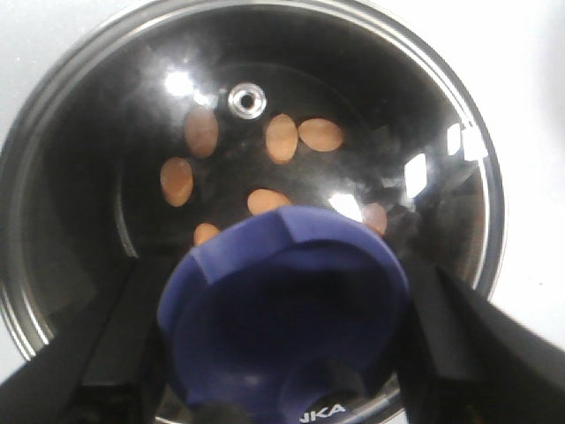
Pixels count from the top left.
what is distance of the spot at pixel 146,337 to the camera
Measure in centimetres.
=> Somewhere near 8.2 centimetres.
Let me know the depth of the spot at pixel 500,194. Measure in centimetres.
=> Somewhere near 16.3 centimetres.
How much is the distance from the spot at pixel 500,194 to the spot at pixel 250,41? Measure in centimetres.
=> approx 11.9 centimetres
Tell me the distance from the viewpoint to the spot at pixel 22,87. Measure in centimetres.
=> Roughly 22.0 centimetres.
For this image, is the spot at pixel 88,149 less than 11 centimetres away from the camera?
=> no
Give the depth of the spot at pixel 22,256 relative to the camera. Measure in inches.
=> It's roughly 6.0 inches from the lens.
